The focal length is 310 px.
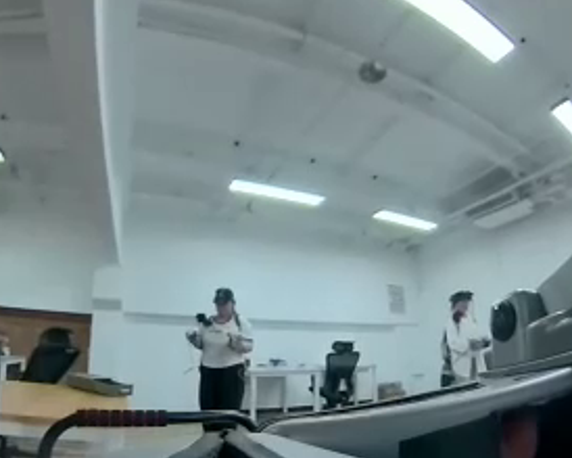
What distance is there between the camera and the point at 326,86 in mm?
3222

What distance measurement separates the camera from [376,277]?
6009mm

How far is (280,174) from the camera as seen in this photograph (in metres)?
4.528

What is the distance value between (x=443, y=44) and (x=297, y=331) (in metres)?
4.217

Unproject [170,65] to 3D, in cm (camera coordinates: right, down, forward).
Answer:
(-103.1, -159.0, 274.8)

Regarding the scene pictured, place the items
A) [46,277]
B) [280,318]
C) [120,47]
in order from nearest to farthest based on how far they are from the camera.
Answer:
[120,47], [46,277], [280,318]

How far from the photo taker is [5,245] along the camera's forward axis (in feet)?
10.865

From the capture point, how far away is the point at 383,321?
5.789m

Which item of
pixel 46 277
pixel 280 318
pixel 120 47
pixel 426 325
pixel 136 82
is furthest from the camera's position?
pixel 426 325

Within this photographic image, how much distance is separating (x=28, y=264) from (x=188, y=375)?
2816 mm

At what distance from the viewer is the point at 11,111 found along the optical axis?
2595mm

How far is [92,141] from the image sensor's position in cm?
163.2

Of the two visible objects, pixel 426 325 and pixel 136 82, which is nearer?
pixel 136 82

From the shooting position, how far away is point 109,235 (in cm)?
295.2

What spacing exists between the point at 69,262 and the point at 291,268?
11.308 ft

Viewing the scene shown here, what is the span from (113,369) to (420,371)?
558.9 centimetres

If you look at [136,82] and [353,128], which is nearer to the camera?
[136,82]

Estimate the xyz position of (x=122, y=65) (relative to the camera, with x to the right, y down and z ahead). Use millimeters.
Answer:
(-1114, -1222, 1980)

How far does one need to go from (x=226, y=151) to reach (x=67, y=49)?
291.2 centimetres

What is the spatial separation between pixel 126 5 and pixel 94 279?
3.344 meters

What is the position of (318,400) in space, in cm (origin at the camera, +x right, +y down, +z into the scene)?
(54.2, 241.5, 414.4)

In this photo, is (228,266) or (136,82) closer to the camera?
(136,82)

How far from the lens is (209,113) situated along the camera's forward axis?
3.376 m
